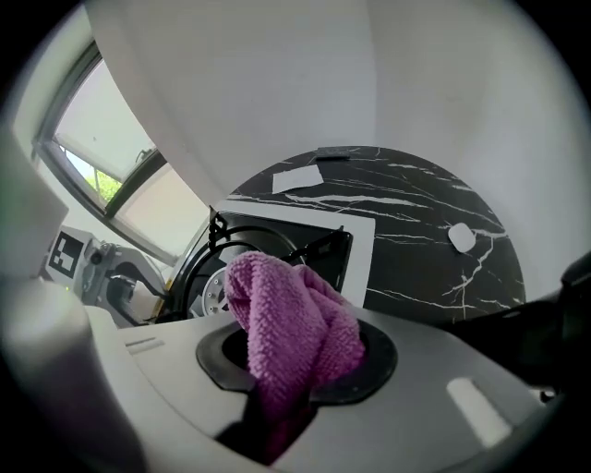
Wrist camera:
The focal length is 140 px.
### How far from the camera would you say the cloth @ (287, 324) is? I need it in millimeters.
Approx. 53 mm.

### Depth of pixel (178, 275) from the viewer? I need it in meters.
Approx. 0.167 m.

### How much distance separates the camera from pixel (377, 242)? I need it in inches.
Approx. 8.1 in.

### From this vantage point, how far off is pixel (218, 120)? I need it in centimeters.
Approx. 39.1 cm.

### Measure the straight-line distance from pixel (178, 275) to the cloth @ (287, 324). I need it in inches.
Approx. 8.2 in.

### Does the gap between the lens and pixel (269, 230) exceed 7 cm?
Yep.

